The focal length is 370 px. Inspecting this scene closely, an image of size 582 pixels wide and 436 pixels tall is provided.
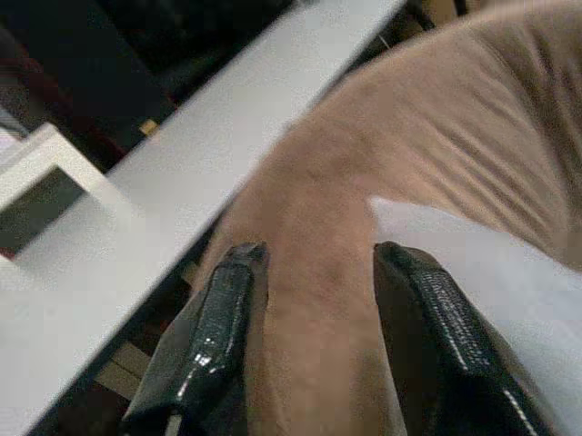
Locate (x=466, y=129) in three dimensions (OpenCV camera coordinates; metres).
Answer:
(0.181, -0.094, 0.386)

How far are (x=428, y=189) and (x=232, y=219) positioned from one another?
18.4 cm

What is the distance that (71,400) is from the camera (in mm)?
339

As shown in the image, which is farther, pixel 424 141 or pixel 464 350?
pixel 424 141

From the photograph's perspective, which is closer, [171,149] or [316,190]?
[316,190]

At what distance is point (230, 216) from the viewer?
1.059 ft

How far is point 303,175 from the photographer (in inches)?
13.00

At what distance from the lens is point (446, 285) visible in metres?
0.073

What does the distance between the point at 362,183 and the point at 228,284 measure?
0.276 m

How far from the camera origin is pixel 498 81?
0.410 m

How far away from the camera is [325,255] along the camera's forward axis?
0.289 m

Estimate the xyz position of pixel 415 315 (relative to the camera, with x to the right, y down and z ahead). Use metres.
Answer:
(0.023, 0.019, 0.071)

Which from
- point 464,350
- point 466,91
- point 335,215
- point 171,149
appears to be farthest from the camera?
point 171,149

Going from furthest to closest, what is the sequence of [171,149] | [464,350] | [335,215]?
[171,149]
[335,215]
[464,350]

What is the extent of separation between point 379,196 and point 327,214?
5.4 cm

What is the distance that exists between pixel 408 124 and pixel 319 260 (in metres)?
0.181

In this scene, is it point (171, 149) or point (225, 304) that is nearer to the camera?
point (225, 304)

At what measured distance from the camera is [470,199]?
1.186 ft

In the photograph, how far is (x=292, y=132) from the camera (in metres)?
0.362

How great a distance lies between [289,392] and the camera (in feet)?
0.749

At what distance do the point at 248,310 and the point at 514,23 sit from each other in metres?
0.498

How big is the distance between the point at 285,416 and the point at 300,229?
0.137m

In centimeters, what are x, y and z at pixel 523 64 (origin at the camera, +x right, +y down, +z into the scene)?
(25.9, -17.5, 41.3)
